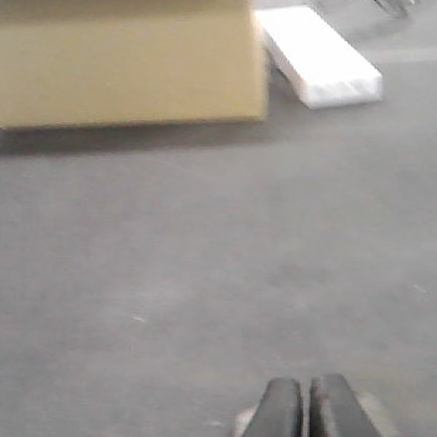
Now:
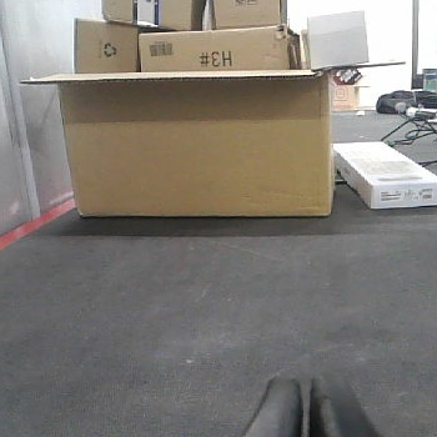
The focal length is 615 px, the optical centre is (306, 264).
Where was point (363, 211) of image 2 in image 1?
[298, 108]
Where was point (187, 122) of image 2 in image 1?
[103, 24]
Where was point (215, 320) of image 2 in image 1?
[159, 265]
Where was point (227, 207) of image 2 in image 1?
[157, 114]
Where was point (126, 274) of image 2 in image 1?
[61, 208]
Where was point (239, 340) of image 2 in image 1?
[185, 288]
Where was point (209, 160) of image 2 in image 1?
[131, 64]
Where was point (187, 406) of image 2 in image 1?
[144, 371]
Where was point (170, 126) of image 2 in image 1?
[84, 28]
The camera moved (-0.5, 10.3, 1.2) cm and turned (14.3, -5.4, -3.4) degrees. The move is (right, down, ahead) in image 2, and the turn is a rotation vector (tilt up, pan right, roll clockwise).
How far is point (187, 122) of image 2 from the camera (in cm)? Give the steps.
Match in image 1: (103, 24)
Lens distortion: small
Without the rotation = (103, 24) rotated by (-14.3, 5.4, 3.4) degrees = (185, 183)
Shift in y = 183 - 122 = 61 px
Pixels from centre = 183 - 264 = -81 px
Depth = (focal length * move down - pixels from centre * move ahead) / shift = (615 * 10.3 - (-81) * 1.2) / 61 = (6334.5 - (-97.2)) / 61 = 6431.7 / 61 = 105.4 cm
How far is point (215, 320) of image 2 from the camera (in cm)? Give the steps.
Match in image 1: (159, 265)
Lens distortion: small
Without the rotation = (159, 265) rotated by (-14.3, 5.4, 3.4) degrees = (211, 413)
Shift in y = 413 - 320 = 93 px
Pixels from centre = 413 - 264 = 149 px
Depth = (focal length * move down - pixels from centre * move ahead) / shift = (615 * 10.3 - 149 * 1.2) / 93 = (6334.5 - 178.8) / 93 = 6155.7 / 93 = 66.2 cm
